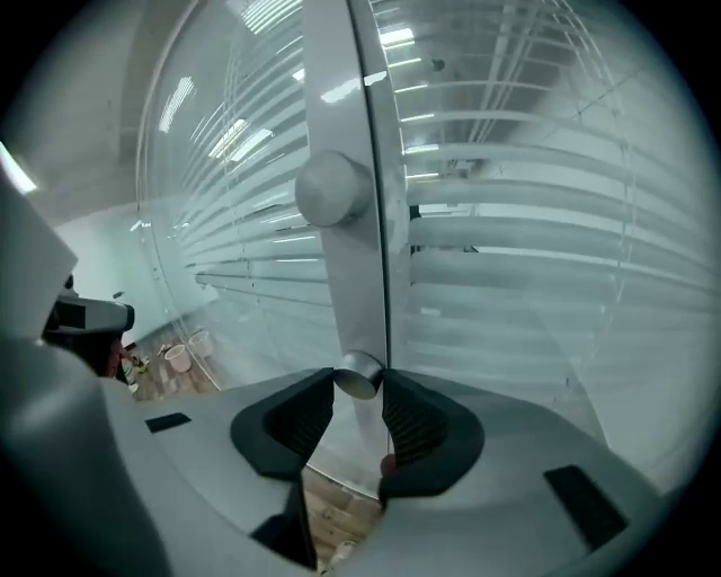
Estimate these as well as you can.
### If you measured straight from the small silver knob seen at (359, 375) to pixel (336, 269) with a ruler, what would you get (metres)?
0.065 meters.

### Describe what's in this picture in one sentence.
A gripper with black fingertips is at a silver cylindrical knob on a grey frame, with glass panels and horizontal blinds behind it.

### Quick one: depth of the small silver knob seen at (359, 375) (metres)?
0.097 meters.

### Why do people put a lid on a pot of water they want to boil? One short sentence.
The lid traps heat so the water boils faster.

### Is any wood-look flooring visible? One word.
Yes

